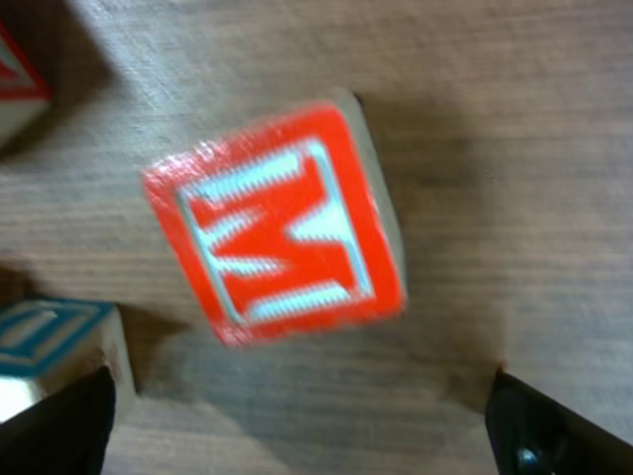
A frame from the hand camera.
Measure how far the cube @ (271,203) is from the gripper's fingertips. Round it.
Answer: The cube @ (271,203) sits 5 centimeters from the gripper's fingertips.
